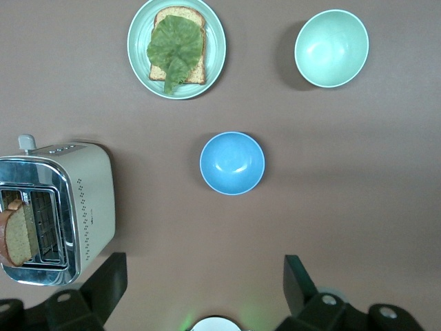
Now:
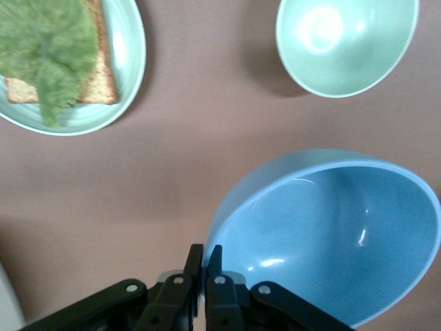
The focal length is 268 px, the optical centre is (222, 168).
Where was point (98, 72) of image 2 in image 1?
[198, 66]
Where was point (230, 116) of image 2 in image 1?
[265, 99]
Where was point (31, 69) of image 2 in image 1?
[165, 62]
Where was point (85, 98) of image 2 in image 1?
[189, 79]
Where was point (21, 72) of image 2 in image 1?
[161, 63]
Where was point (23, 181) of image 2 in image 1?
[139, 128]
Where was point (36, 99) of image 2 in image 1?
[163, 78]
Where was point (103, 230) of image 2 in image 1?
[178, 166]
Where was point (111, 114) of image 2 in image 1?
[200, 90]
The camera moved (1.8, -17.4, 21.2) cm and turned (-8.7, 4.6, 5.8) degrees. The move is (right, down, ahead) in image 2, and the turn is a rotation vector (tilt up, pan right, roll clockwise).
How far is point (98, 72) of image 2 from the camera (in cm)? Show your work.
Same point in image 1: (198, 66)
Lens distortion: small
With the camera's turn undone = (198, 66) rotated by (8.7, -4.6, -5.8) degrees = (160, 19)
Disparity in x = 160 - 98 = 62 px
Pixels from centre = 160 - 222 = -62 px
Depth = (focal length * move right - pixels from centre * move ahead) / disparity = (268 * 1.8 - (-62) * 21.2) / 62 = (482.4 - (-1314.4)) / 62 = 1796.8 / 62 = 29.0 cm
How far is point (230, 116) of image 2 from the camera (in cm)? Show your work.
Same point in image 1: (265, 99)
Lens distortion: small
With the camera's turn undone = (265, 99) rotated by (8.7, -4.6, -5.8) degrees = (235, 51)
Disparity in y = 51 - 116 = -65 px
Pixels from centre = 51 - 168 = -117 px
Depth = (focal length * move down - pixels from centre * move ahead) / disparity = (268 * (-17.4) - (-117) * 21.2) / (-65) = (-4663.2 - (-2480.4)) / (-65) = -2182.8 / (-65) = 33.6 cm
